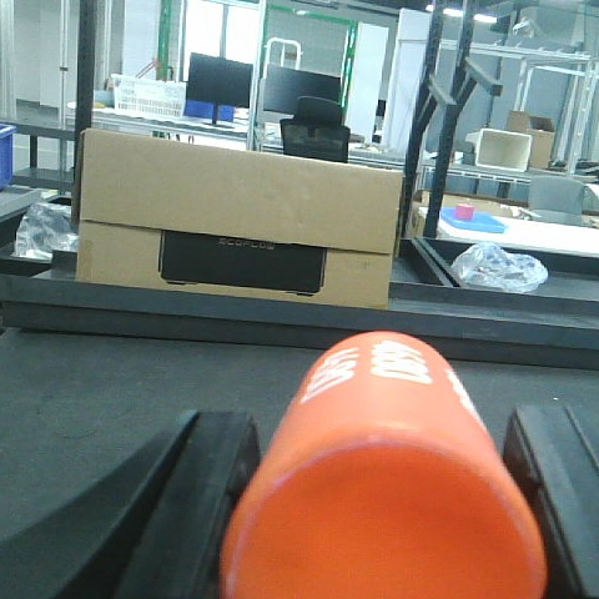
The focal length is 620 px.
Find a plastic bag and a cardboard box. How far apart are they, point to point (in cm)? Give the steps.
Plastic bag: pixel (489, 267), depth ≈ 172.6 cm
Cardboard box: pixel (187, 217), depth ≈ 89.1 cm
Offset across the image ≈ 60.0 cm
Depth offset = 172.6 − 89.1 = 83.5 cm
Distance = √(offset across the image² + depth offset²) = √(60.0² + 83.5²) = 102.8 cm
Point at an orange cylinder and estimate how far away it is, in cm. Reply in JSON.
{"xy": [381, 496], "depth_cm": 8.8}
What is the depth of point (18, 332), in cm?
88.3
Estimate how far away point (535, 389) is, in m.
0.94
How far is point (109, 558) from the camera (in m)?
0.07
